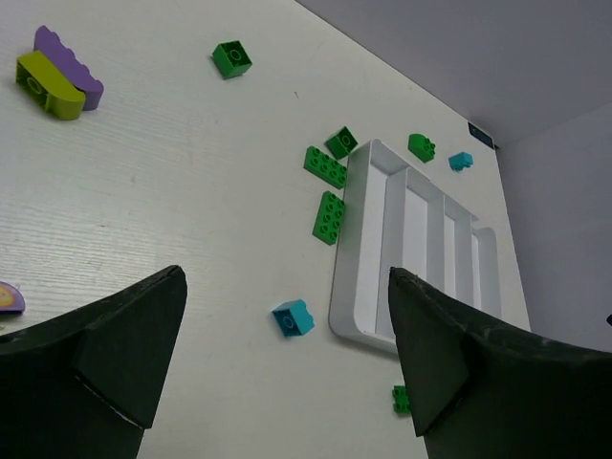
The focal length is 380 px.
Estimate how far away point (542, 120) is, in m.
0.833
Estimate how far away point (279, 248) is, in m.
0.422
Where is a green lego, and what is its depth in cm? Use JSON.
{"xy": [323, 166], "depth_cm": 48.4}
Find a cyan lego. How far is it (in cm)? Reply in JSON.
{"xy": [294, 319], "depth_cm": 37.2}
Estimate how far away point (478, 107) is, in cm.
79.3
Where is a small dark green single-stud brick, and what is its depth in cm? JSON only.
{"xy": [230, 57], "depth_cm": 42.0}
